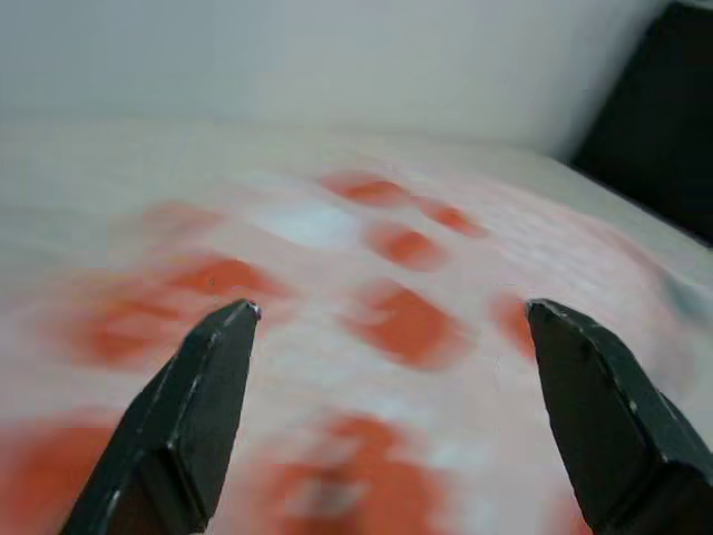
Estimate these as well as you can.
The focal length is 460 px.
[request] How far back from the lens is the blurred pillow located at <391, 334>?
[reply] 8.5 in
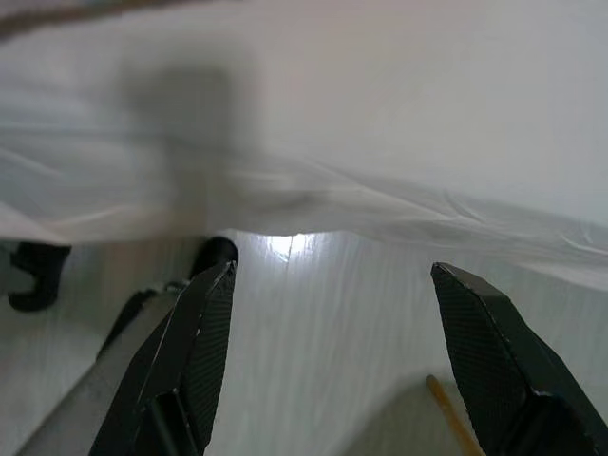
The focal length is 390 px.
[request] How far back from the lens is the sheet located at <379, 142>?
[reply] 8.7 in
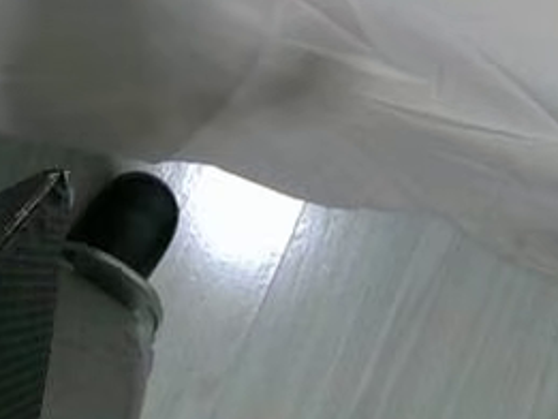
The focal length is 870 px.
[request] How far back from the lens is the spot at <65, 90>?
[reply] 12.4 in
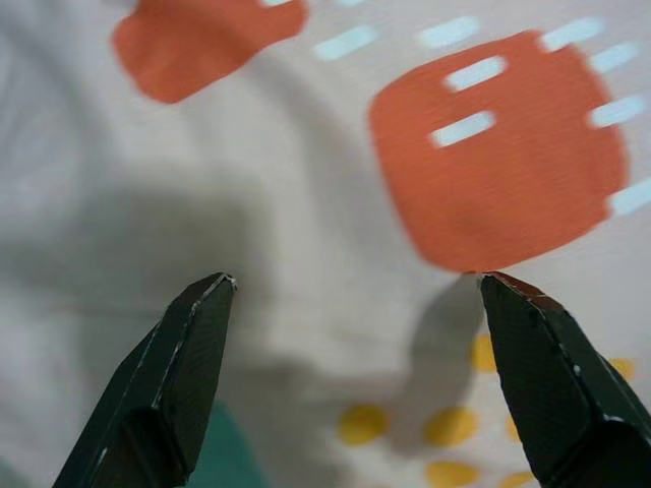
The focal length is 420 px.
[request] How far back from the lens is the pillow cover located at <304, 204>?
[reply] 4.5 in
